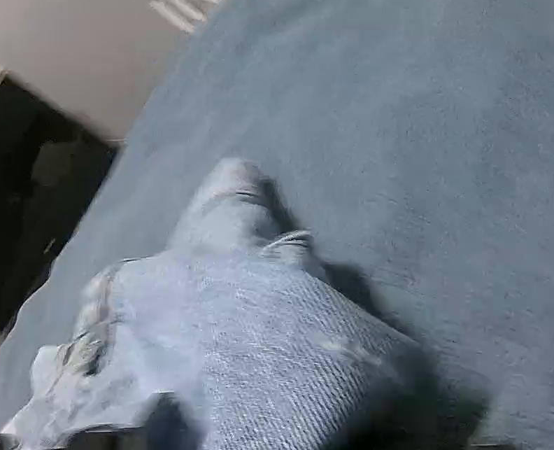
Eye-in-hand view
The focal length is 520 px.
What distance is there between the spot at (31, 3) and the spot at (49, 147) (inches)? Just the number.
22.2
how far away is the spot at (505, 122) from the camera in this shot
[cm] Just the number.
17.8
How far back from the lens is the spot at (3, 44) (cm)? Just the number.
166.5
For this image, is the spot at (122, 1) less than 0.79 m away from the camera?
No.
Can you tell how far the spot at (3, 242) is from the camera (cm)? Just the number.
169.7
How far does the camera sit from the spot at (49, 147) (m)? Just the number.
1.683
